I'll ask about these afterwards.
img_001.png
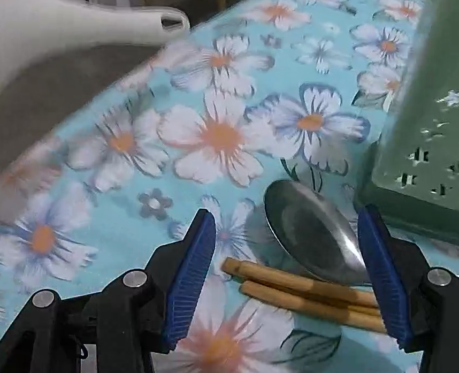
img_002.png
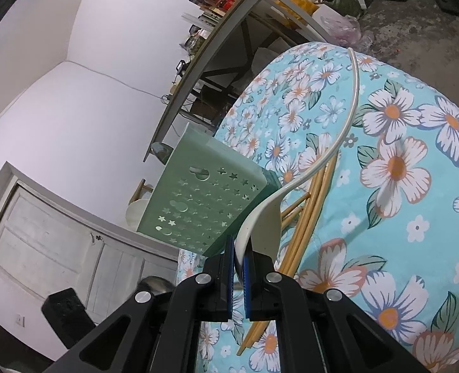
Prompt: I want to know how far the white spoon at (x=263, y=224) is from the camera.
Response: 125 millimeters

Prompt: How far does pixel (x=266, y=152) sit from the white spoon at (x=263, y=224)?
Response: 211 millimeters

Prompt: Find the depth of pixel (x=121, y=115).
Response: 1802 millimeters

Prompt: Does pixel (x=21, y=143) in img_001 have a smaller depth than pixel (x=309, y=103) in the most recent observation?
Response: no

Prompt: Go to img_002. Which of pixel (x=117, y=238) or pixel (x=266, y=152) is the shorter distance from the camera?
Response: pixel (x=266, y=152)

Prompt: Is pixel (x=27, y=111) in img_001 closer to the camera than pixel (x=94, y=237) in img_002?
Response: yes

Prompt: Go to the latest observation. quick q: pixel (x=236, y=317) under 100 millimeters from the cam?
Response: no

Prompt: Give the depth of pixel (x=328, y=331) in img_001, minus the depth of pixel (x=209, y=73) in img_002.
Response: -1462 millimeters

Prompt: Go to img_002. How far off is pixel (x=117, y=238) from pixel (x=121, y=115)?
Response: 1295 millimeters

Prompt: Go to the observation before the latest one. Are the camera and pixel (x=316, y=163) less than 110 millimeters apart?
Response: no

